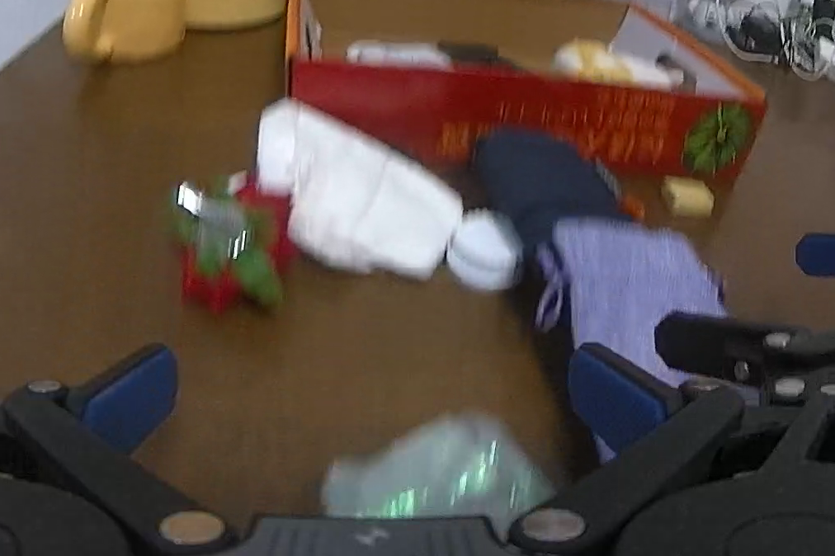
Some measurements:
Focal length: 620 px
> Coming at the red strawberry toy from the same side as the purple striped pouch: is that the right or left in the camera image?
right
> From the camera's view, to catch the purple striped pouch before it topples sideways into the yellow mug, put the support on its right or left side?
left
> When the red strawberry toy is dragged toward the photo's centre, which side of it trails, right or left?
left
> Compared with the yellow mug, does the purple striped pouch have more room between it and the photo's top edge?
yes
